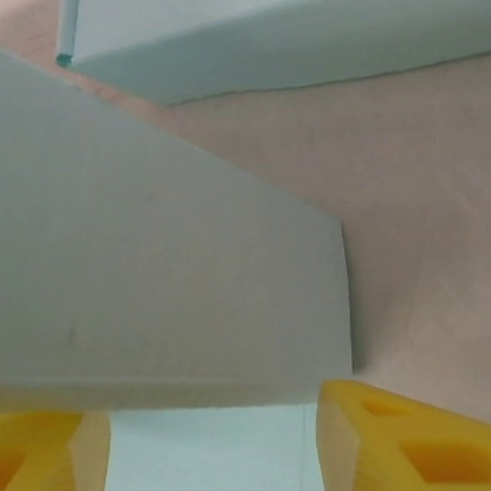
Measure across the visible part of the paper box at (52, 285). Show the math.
Actual span ~ 4.2 cm
Opposite edges: (49, 74), (55, 406)
Span in pixels = sqrt((55 - 49)**2 + (406 - 74)**2) = 332 px
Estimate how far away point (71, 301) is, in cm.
6.9
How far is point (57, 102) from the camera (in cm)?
7.2
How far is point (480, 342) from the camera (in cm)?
11.6
